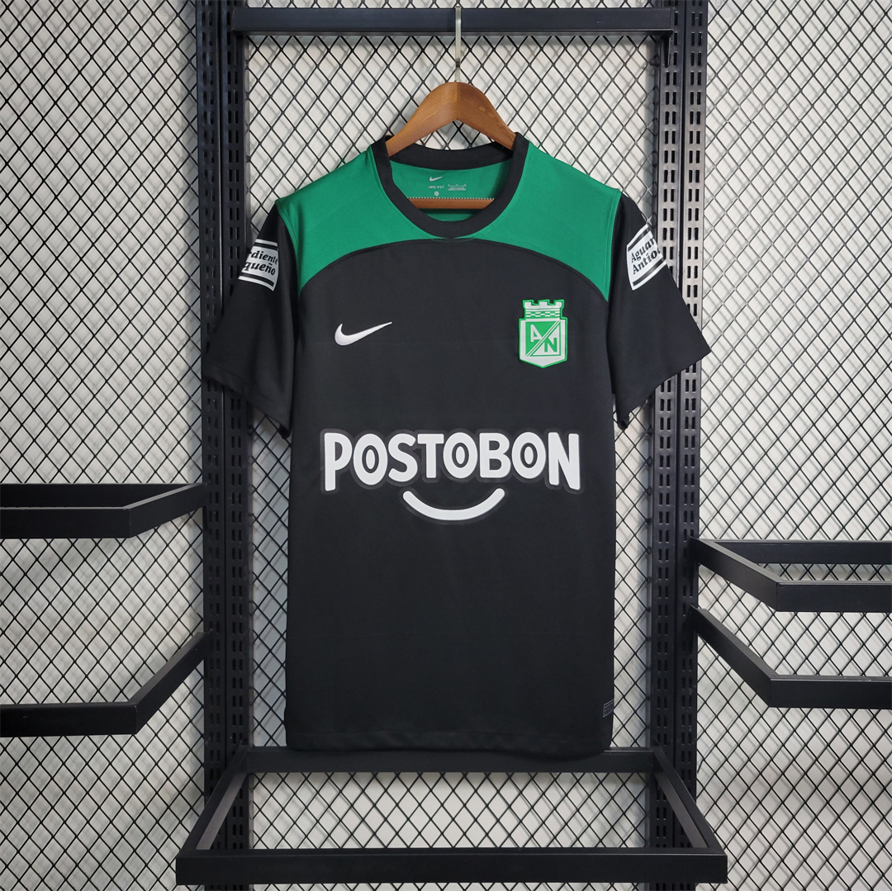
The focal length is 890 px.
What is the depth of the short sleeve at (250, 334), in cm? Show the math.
Endpoints: (274, 207), (265, 415)
True size: about 25.7 cm
Size in the image = sqrt((274 - 265)^2 + (415 - 207)^2) = 208 px
Depth = focal length * true size / size in the image = 890 * 25.7 / 208 = 110.0 cm
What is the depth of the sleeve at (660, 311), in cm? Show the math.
Endpoints: (622, 195), (647, 398)
True size: about 25.2 cm
Size in the image = sqrt((647 - 622)^2 + (398 - 195)^2) = 205 px
Depth = focal length * true size / size in the image = 890 * 25.2 / 205 = 109.4 cm
